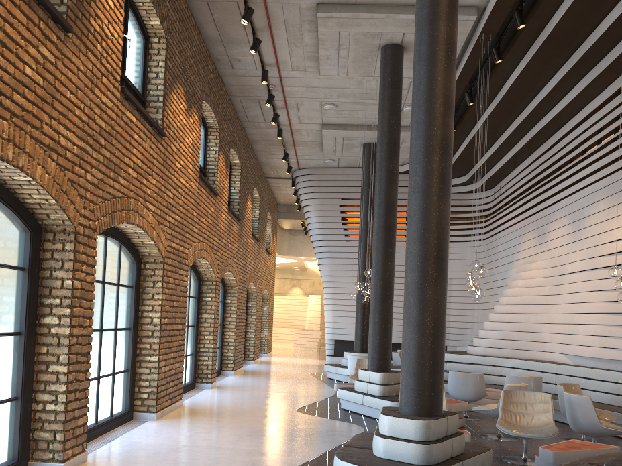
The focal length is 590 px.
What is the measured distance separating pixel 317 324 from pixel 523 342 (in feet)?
72.0

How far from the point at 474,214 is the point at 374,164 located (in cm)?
391

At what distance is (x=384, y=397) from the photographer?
8.78 m

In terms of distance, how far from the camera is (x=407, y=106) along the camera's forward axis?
13079 mm

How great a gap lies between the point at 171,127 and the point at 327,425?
4.74 m

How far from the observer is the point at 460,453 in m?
5.08

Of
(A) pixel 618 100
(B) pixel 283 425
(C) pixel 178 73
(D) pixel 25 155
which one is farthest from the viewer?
(A) pixel 618 100

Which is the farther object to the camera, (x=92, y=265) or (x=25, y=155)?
(x=92, y=265)

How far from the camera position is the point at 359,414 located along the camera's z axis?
9262 millimetres

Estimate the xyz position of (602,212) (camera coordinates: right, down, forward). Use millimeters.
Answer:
(4592, -305, 9507)

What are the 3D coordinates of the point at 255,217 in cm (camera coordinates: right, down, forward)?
(-172, -47, 1862)

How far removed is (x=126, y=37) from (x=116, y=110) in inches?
58.2

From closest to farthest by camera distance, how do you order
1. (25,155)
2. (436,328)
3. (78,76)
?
(25,155) → (436,328) → (78,76)

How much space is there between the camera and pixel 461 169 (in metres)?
16.6

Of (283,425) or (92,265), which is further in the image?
(283,425)

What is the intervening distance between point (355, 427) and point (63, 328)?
14.5 feet

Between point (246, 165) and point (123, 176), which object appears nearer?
point (123, 176)

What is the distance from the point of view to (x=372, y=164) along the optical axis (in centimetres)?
1524

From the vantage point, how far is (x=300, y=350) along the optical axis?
27584 millimetres

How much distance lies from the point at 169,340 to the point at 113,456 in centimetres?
282

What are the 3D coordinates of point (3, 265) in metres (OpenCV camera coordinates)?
(-2.52, 0.27, 4.82)

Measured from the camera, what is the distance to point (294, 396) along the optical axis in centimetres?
1103

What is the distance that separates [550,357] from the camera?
10988 mm
